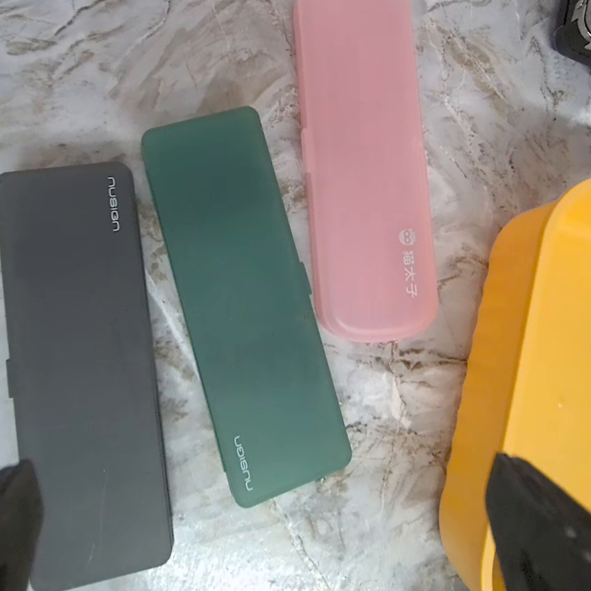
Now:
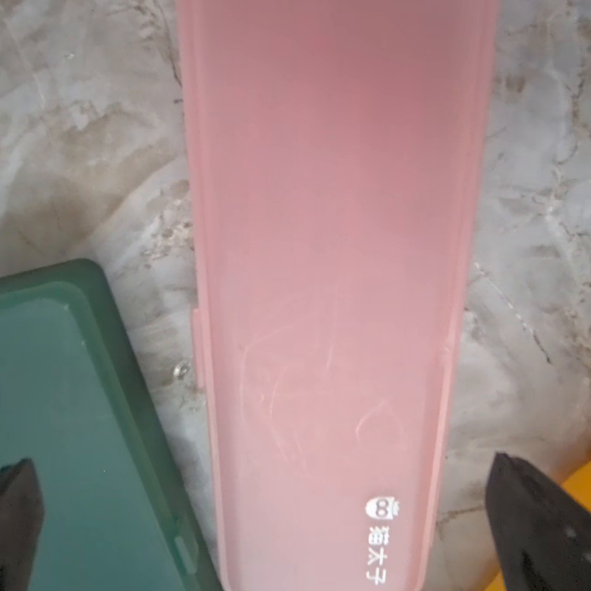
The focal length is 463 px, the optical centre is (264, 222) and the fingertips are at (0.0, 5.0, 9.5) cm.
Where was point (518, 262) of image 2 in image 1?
[439, 124]
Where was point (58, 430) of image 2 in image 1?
[242, 187]
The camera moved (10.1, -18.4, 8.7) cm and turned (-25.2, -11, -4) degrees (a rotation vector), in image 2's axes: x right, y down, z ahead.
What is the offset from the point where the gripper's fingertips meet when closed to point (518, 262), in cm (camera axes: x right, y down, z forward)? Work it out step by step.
Match in image 1: (439, 124)
Lens distortion: small
With the camera's turn undone = (439, 124) rotated by (25.2, 11, 4) degrees = (628, -136)
Disparity in y = -136 - 262 = -398 px
Pixels from centre = -136 - 222 = -358 px
Depth = (focal length × move down - pixels from centre × move ahead) / disparity = (463 × (-18.4) - (-358) × 8.7) / (-398) = (-8519.2 - (-3114.6)) / (-398) = -5404.6 / (-398) = 13.6 cm
Right of the camera = (x - centre x) × depth / focal length = (518 - 264) × 13.6 / 463 = 7.5 cm
Down from the camera = (y - centre y) × depth / focal length = (262 - 222) × 13.6 / 463 = 1.2 cm
From the fingertips = (right, down, depth) - fingertips = (7.5, 1.2, 13.6) - (0.0, 5.0, 9.5) = (7.5, -3.8, 4.1) cm
Between the fingers? no
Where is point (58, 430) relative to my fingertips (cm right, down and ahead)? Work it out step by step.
Match in image 1: (242, 187)
Lens distortion: small
With the camera's turn undone = (242, 187) rotated by (25.2, 11, 4) degrees = (347, -41)
Disparity in y = -41 - 430 = -471 px
Pixels from centre = -41 - 222 = -263 px
Depth = (focal length × move down - pixels from centre × move ahead) / disparity = (463 × (-18.4) - (-263) × 8.7) / (-471) = (-8519.2 - (-2288.1)) / (-471) = -6231.1 / (-471) = 13.2 cm
Right of the camera ≈ -5.9 cm
Down from the camera ≈ 5.5 cm
From the fingertips = (right, down, depth) - fingertips = (-5.9, 5.5, 13.2) - (0.0, 5.0, 9.5) = (-5.9, 0.5, 3.7) cm
Between the fingers? no
